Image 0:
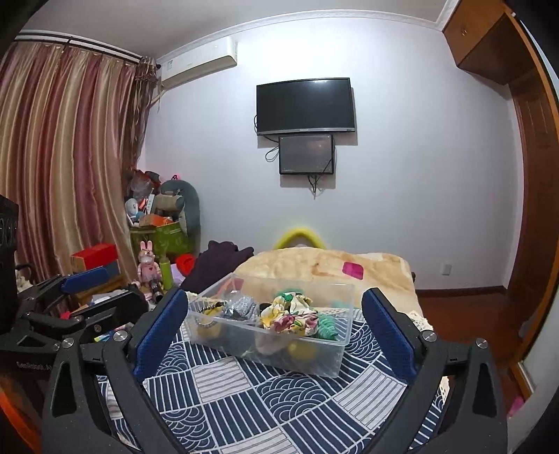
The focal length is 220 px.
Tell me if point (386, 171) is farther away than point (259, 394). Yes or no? yes
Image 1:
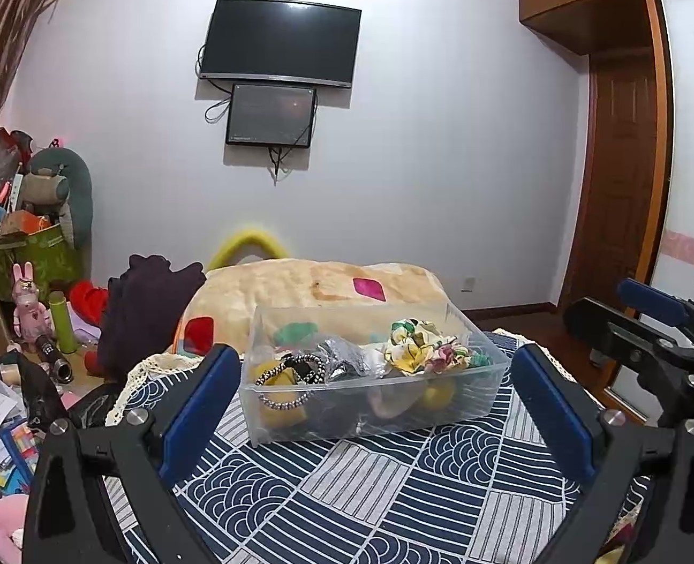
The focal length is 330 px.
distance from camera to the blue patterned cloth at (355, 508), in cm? 22.1 cm
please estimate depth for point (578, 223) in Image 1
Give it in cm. 191.9 cm
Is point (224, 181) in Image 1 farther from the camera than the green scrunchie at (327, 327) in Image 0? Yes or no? yes
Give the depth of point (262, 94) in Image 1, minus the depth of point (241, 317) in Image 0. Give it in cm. 98.1 cm
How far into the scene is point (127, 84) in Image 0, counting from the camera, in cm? 141.5 cm
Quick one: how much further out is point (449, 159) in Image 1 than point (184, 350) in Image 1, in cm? 101.3 cm
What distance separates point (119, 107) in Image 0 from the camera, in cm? 142.9 cm
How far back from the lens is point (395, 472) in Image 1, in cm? 25.4 cm
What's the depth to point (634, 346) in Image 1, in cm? 8.5 cm
